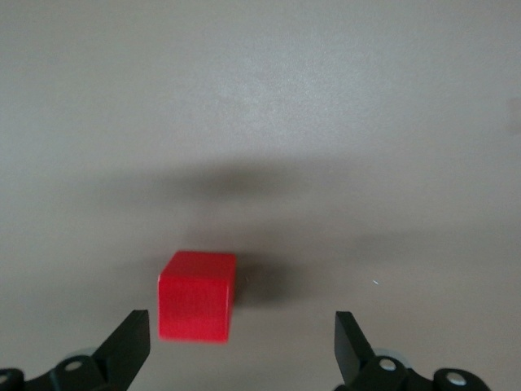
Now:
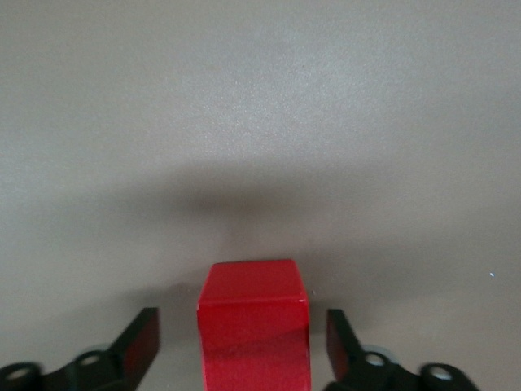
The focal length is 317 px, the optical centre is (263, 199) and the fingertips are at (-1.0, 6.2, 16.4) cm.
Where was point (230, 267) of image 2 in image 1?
[188, 254]
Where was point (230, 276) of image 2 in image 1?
[186, 261]
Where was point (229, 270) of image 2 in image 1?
[187, 256]
